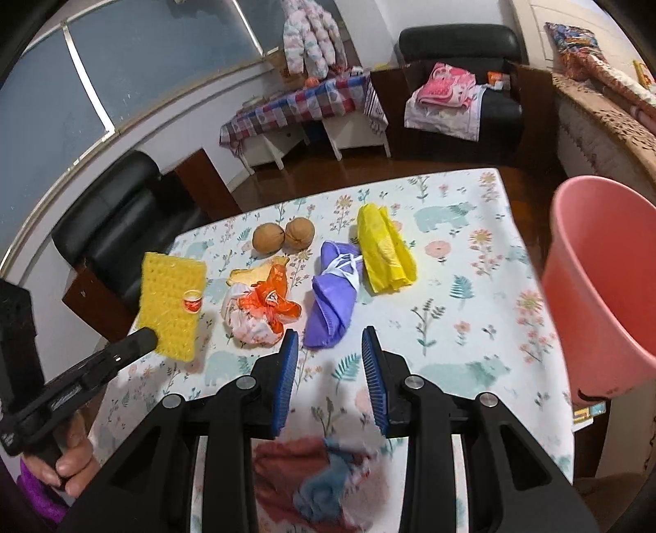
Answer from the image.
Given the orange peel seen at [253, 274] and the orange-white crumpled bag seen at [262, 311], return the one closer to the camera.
the orange-white crumpled bag
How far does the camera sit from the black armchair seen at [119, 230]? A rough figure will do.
1.00 m
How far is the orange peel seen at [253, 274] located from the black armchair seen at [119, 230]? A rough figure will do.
1.31 m
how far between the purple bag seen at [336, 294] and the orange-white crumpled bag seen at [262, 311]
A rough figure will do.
0.06 m
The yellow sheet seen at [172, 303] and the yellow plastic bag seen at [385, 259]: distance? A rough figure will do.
0.17 m
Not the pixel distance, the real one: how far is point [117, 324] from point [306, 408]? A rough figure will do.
1.03 m
